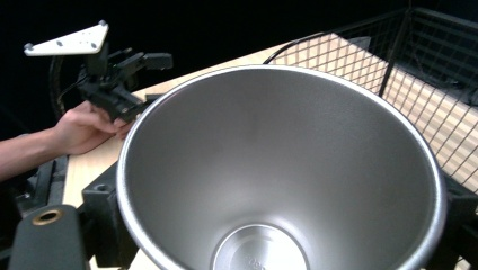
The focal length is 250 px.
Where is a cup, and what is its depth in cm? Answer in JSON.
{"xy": [276, 173], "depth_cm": 11.8}
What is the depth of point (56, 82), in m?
0.335
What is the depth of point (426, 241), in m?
0.047
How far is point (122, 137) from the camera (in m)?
0.407
